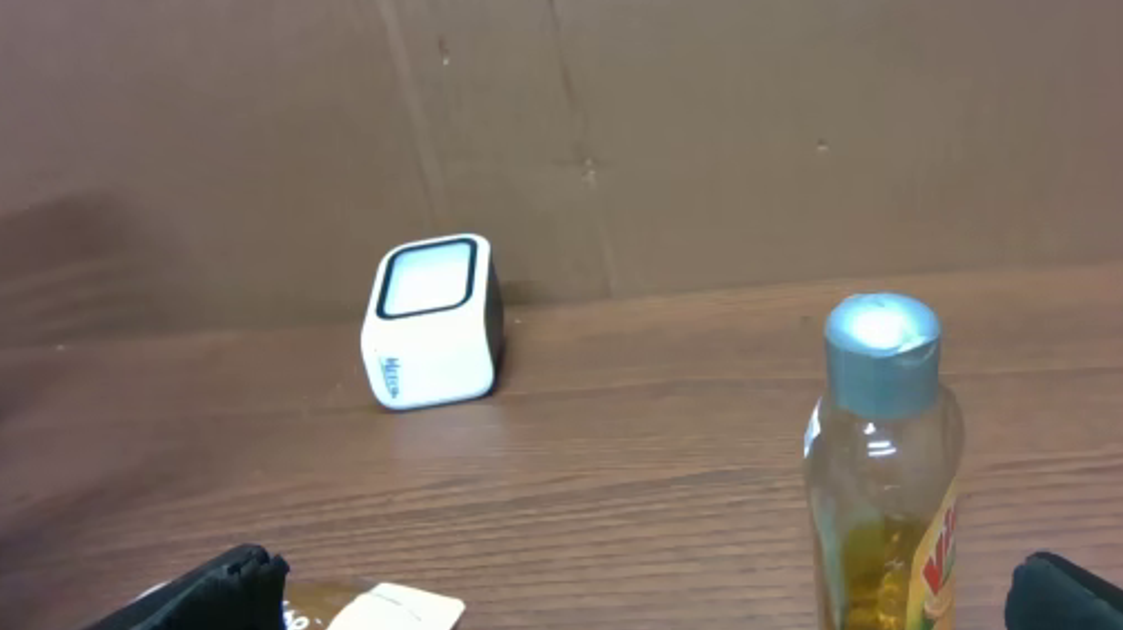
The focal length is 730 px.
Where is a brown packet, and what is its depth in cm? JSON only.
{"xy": [366, 628], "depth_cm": 31.2}
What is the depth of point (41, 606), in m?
0.39
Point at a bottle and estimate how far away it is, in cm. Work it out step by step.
Pixel: (885, 421)
Endpoints: (809, 509), (954, 509)
Apparent span = 954 - 809 = 145 px
Real span ~ 4.2 cm
Depth = focal length * real span / apparent span = 730 * 4.2 / 145 = 21.1 cm
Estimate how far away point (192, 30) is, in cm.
61.2
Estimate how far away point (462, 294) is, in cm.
52.6
